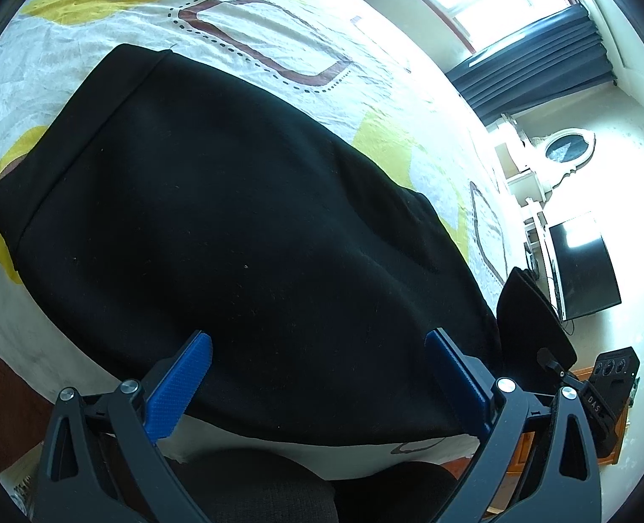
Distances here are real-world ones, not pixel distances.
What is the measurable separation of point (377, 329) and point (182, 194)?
0.140 meters

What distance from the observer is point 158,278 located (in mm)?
97

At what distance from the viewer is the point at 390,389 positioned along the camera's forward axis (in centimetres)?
16.1

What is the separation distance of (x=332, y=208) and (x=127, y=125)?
13.8 centimetres

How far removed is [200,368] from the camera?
0.091m

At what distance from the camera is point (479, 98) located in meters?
2.336

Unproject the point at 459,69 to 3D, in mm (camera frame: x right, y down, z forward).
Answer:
(1674, -2306, 2153)

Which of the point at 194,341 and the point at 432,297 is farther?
the point at 432,297

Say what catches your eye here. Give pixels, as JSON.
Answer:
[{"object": "TV", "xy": [581, 272]}, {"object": "raised cuffs", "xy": [530, 319]}]

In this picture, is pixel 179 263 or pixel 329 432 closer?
pixel 179 263

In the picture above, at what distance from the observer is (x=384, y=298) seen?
172 mm

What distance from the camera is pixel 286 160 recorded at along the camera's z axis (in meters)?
0.150

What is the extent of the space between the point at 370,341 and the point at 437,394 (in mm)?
98

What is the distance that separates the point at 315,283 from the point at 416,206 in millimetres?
156

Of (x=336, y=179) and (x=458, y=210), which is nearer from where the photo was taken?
(x=336, y=179)

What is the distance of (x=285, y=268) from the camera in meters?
0.132

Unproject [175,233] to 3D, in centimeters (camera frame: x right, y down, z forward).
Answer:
(-6.6, -1.2, 10.4)

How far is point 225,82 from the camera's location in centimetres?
13.3
